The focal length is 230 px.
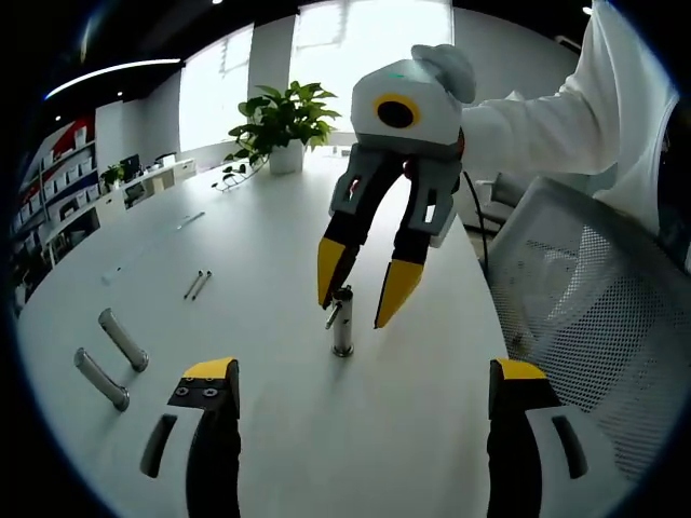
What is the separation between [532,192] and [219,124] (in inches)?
141.46

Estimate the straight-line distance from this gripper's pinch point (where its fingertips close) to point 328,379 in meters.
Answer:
0.058

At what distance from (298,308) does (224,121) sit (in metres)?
3.437

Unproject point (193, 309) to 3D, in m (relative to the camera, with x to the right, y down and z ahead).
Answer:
(-0.183, 0.050, 0.201)

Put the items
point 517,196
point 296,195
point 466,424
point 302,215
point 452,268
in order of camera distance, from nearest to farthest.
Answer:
1. point 466,424
2. point 452,268
3. point 302,215
4. point 296,195
5. point 517,196

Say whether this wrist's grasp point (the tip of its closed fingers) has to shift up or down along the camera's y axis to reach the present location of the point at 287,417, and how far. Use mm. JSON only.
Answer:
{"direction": "down", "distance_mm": 49}

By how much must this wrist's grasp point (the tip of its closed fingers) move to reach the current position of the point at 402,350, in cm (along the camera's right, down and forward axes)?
(3.4, 1.6, 6.9)

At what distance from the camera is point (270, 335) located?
18.9 cm

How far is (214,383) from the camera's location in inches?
2.81

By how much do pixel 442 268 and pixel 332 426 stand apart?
0.236m

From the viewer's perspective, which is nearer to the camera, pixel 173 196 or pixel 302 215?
pixel 302 215

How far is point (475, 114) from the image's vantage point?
161mm

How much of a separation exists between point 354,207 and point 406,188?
52.8 cm

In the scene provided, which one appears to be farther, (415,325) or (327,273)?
(415,325)

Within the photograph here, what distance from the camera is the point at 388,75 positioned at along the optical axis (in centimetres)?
9.9

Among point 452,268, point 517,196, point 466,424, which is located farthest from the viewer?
point 517,196

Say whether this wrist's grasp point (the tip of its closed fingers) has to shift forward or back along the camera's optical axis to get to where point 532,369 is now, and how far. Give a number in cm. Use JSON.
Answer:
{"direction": "back", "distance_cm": 3.7}

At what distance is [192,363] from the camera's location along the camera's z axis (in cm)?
14.8

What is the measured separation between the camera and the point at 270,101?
59.9 cm

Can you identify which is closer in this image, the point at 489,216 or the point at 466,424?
the point at 466,424

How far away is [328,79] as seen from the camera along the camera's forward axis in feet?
5.906

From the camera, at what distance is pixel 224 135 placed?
242.6 cm

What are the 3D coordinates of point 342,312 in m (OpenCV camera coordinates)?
(-0.011, 0.032, 0.148)

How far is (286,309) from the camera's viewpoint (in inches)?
8.60

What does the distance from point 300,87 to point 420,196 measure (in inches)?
29.73

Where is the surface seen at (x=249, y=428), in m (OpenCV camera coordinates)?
(-0.076, 0.115, 0.114)

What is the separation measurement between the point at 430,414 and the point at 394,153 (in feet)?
0.648
